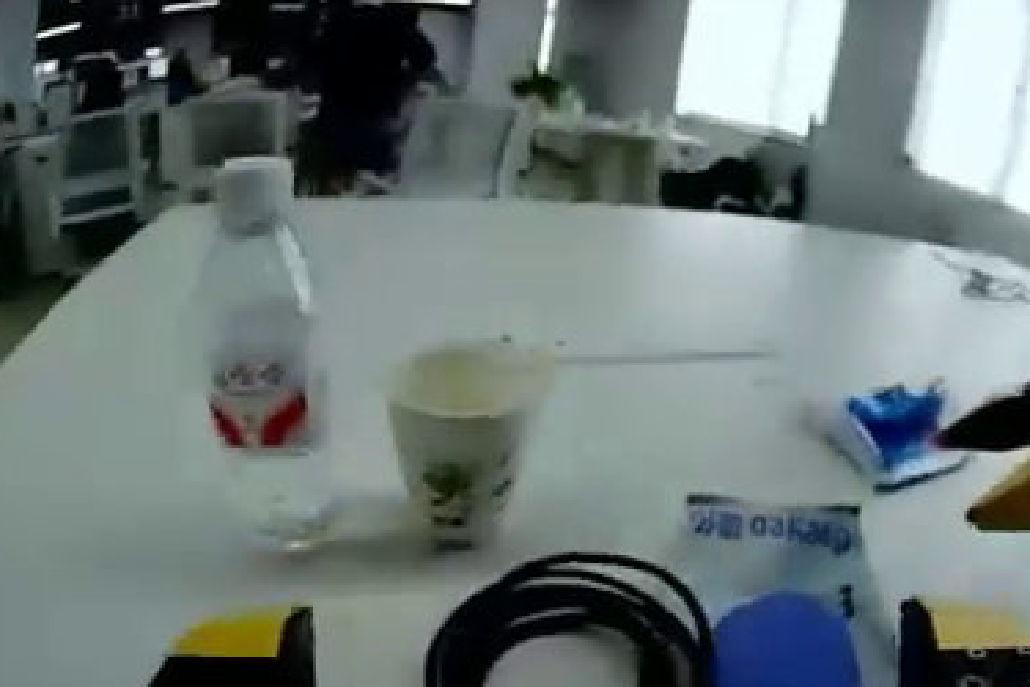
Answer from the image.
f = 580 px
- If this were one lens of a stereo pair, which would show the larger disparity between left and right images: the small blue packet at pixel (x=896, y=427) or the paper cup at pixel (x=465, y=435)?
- The paper cup
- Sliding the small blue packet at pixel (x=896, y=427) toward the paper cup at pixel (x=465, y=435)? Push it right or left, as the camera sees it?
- Left
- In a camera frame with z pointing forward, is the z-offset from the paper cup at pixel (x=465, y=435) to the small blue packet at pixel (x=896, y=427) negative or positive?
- Positive
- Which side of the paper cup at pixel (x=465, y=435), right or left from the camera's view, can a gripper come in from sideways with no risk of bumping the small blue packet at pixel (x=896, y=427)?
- Left
